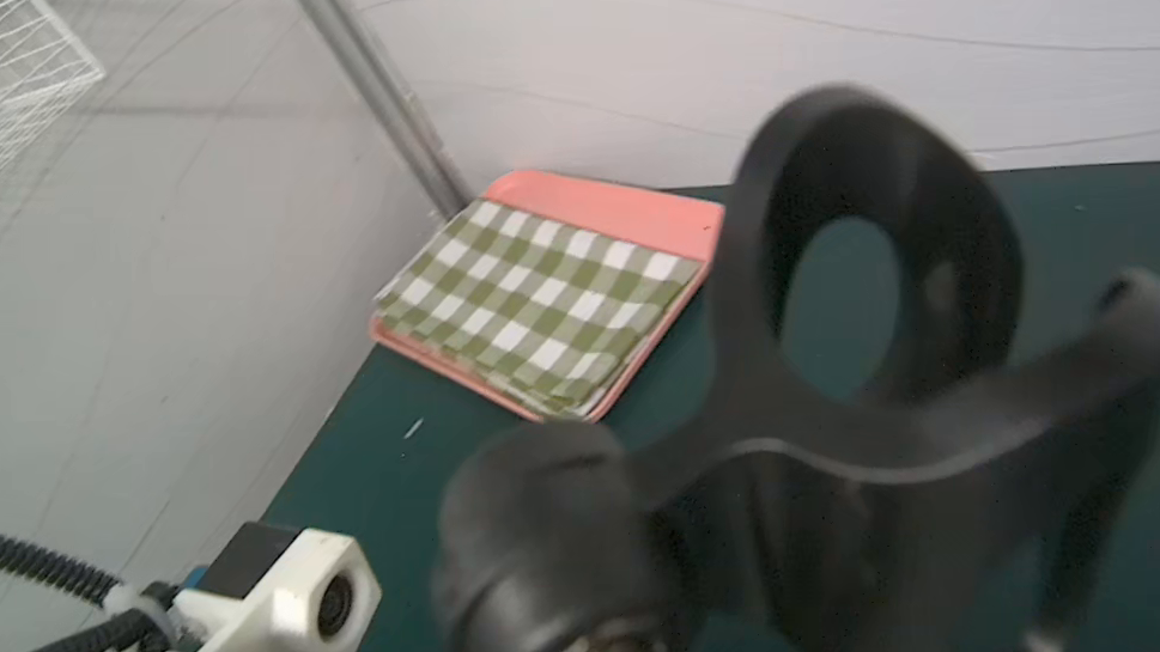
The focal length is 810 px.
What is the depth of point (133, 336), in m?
0.630
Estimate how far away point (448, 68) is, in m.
0.751
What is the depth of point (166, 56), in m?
0.641
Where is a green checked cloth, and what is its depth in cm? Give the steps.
Pixel: (524, 296)
Edge pixels: (484, 381), (570, 227)
Size in pixels = sqrt((570 - 484)**2 + (381 - 227)**2) = 176 px
Physical size ~ 15.4 cm
Distance = focal length * physical size / size in pixels = 810 * 15.4 / 176 = 70.9 cm
